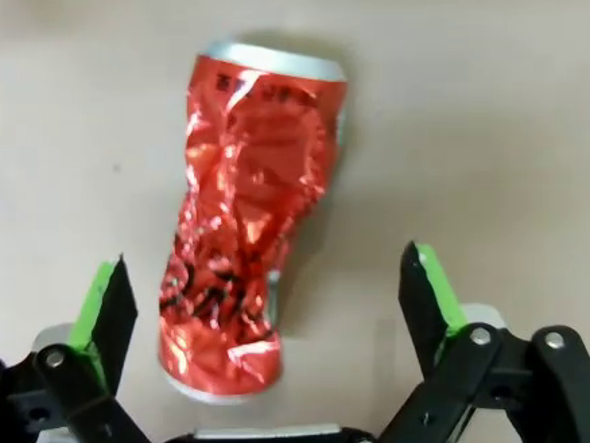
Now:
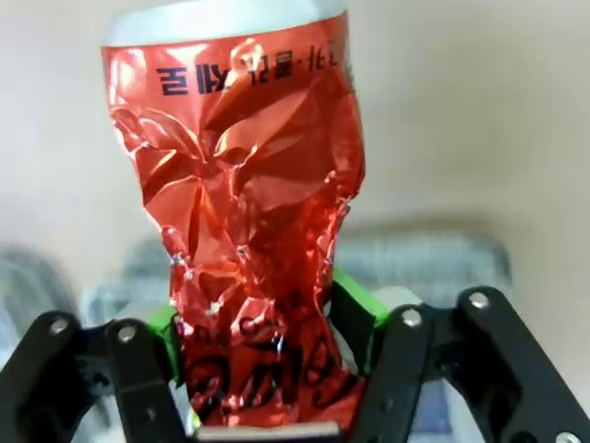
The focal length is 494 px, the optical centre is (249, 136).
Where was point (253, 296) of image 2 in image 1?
moved
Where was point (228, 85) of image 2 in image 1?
moved
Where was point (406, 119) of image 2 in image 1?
[404, 365]
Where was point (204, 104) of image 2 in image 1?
moved
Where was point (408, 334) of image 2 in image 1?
on the gripper
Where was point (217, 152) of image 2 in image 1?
moved
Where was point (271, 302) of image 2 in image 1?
moved
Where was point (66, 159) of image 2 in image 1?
out of view
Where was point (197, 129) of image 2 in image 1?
moved
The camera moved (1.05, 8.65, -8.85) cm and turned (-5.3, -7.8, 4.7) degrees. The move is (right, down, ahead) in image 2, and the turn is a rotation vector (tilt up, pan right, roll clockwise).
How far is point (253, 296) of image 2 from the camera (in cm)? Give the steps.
Same point in image 1: it moved, so can't triangulate
Depth by eye ≈ 10.2 cm
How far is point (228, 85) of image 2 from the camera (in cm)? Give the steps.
Same point in image 1: it moved, so can't triangulate
Depth by eye ≈ 9.2 cm
